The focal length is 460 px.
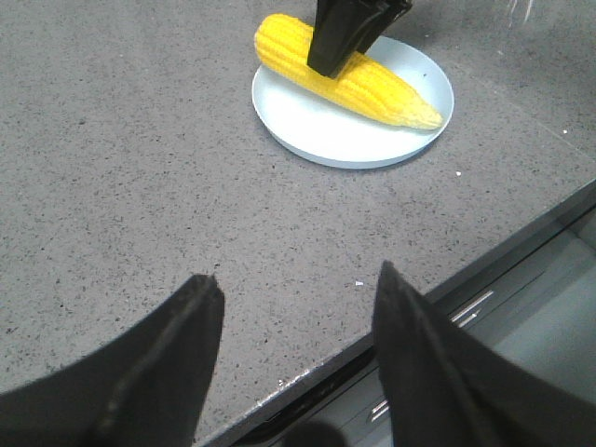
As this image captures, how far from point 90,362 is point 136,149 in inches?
13.75

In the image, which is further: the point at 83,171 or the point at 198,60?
the point at 198,60

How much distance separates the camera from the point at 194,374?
0.099 meters

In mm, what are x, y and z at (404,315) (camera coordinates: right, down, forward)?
(24, 25, 102)

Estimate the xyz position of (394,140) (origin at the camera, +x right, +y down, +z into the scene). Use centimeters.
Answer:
(8.4, -5.5, 40.1)

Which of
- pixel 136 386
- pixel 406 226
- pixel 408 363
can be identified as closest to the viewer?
pixel 136 386

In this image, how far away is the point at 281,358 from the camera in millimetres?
288

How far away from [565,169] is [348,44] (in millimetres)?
211

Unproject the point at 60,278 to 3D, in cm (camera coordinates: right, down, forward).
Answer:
(-16.6, 5.3, 32.1)

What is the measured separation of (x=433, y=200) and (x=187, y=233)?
195mm

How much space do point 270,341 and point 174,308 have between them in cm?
21.1

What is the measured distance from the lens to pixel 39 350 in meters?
0.290

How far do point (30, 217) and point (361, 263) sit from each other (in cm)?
25.5

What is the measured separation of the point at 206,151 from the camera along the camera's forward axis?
39.8cm

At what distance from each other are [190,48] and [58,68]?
0.134 m

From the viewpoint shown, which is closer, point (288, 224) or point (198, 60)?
point (288, 224)

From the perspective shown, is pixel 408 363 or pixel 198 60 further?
pixel 198 60

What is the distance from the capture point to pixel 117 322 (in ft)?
0.991

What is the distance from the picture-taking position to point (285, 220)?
13.92 inches

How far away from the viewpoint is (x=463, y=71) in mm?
472

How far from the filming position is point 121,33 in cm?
51.0

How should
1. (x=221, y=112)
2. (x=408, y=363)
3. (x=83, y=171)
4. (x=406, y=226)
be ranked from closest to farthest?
(x=408, y=363) < (x=406, y=226) < (x=83, y=171) < (x=221, y=112)

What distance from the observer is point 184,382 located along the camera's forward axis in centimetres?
9.3
